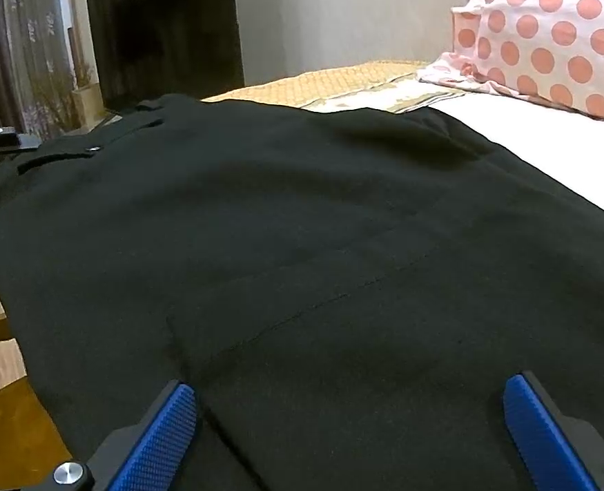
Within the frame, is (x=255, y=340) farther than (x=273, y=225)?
No

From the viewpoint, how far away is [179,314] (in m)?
0.14

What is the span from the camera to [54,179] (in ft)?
0.85

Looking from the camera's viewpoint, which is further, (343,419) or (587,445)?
(343,419)

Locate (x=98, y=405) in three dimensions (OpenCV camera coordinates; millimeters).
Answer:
(-65, 48, 116)

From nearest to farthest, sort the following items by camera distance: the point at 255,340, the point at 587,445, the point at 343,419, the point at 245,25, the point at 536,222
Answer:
the point at 587,445, the point at 343,419, the point at 255,340, the point at 536,222, the point at 245,25

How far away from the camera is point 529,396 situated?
90 millimetres

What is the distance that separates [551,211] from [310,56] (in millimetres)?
798

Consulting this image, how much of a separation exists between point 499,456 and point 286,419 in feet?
0.19

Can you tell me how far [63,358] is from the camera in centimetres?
13.3

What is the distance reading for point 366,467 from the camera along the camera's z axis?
96 mm

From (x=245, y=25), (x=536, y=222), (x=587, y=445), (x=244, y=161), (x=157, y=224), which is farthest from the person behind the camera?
(x=245, y=25)

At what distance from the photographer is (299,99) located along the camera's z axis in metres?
0.43

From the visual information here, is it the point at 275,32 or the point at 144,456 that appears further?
the point at 275,32

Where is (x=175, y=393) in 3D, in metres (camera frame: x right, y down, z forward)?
(-0.034, 0.038, 0.105)

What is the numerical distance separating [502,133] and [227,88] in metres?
0.66

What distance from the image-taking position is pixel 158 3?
0.92m

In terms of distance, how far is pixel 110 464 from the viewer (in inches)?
2.91

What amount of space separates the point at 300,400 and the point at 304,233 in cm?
7.7

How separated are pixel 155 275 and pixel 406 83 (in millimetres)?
409

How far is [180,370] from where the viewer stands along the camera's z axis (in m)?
0.13

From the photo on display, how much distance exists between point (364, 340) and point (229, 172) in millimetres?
127

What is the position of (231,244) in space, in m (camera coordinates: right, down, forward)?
(-0.029, -0.001, 0.175)
